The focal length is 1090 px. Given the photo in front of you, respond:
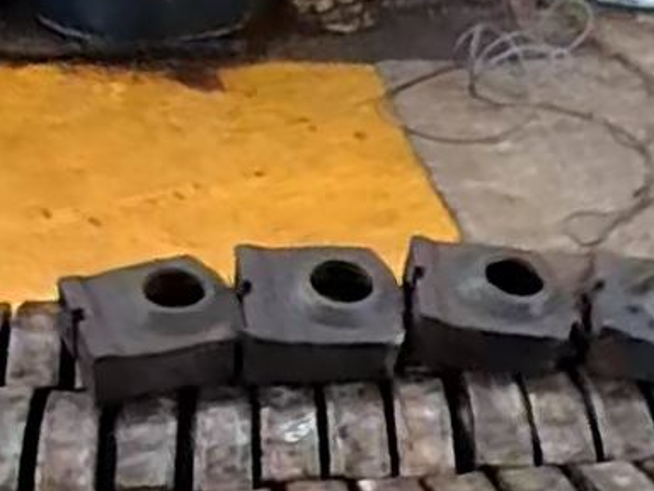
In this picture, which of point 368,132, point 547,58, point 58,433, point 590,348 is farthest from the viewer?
point 547,58

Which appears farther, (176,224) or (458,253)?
(176,224)

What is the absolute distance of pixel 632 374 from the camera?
1283mm

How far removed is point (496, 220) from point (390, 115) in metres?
0.427

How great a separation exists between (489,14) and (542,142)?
2.270ft

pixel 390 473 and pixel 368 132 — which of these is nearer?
pixel 390 473

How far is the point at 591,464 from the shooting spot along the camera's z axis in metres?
1.228

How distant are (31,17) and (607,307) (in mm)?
1708

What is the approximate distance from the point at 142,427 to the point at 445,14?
6.438 feet

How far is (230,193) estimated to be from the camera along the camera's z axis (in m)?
2.006

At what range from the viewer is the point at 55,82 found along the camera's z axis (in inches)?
91.83

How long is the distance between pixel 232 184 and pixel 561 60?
0.936m

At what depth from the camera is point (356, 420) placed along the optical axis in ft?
4.021

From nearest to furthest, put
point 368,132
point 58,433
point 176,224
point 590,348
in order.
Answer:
point 58,433 → point 590,348 → point 176,224 → point 368,132

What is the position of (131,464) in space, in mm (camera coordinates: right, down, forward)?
(-207, 233, 1151)

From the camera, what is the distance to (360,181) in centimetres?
205.7

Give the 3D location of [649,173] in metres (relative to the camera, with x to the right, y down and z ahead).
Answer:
(0.642, -0.144, 2.200)

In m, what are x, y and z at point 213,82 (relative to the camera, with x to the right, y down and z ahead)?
(-0.247, -0.354, 2.362)

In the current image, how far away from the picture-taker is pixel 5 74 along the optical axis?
2.336 meters

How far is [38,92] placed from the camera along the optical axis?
2320mm

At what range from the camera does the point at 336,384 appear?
126.5cm

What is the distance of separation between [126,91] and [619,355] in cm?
139.4

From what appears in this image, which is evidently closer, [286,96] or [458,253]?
[458,253]
